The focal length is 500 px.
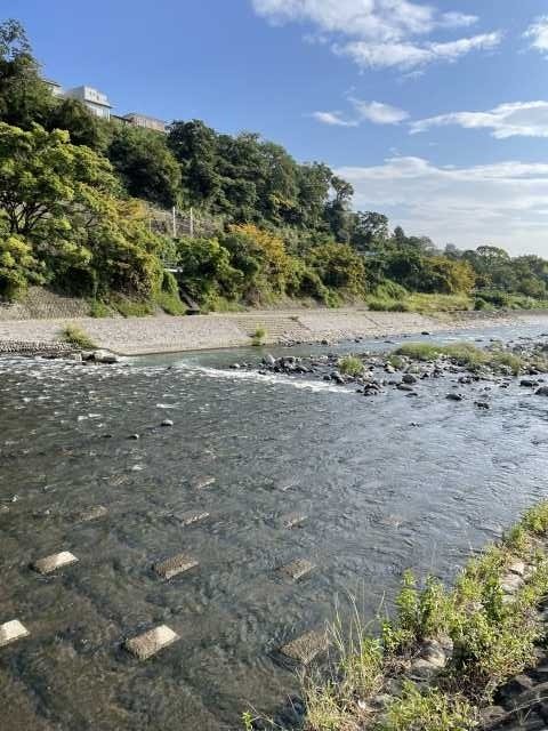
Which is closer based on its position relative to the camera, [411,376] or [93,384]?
[93,384]

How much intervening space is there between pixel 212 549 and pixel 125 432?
5.84 meters

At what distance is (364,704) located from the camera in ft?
11.7

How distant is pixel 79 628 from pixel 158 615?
712 mm

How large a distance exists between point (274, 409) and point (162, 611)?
9499mm

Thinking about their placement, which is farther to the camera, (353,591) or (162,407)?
(162,407)

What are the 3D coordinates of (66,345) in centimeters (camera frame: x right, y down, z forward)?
(-957, -92, 2286)

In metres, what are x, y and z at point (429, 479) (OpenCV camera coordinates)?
(2.80, 2.04, 8.90)

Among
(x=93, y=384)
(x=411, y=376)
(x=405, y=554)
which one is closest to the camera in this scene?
(x=405, y=554)

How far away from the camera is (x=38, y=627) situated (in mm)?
4543

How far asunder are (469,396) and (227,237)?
98.9ft

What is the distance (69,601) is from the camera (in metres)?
4.96

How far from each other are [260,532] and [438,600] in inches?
107

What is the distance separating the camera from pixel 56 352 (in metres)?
22.2

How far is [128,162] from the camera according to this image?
53.5 metres

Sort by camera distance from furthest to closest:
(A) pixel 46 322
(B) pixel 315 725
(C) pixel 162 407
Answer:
(A) pixel 46 322 → (C) pixel 162 407 → (B) pixel 315 725

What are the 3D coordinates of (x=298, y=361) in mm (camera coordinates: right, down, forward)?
(1158, -189, 23359)

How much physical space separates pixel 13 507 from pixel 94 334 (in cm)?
1881

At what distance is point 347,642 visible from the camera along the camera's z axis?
4578mm

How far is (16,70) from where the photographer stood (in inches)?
1676

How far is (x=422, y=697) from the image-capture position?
133 inches

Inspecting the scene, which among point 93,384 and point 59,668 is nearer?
point 59,668

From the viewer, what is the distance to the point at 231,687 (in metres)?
3.97
